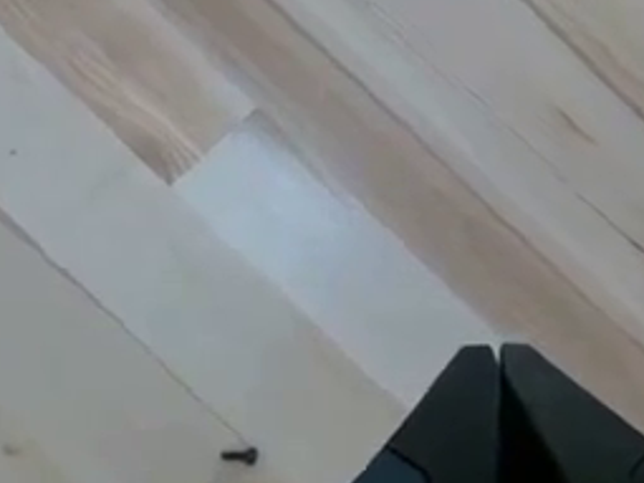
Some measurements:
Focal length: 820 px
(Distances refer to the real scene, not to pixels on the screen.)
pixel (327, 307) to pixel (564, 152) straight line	11.3 cm
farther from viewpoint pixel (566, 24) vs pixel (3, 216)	Pixel (566, 24)
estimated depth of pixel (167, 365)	27.3 cm
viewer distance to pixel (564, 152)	31.4 cm
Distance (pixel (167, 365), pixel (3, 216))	7.2 cm
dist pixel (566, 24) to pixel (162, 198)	17.7 cm
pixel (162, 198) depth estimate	28.8 cm
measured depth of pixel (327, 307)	28.5 cm
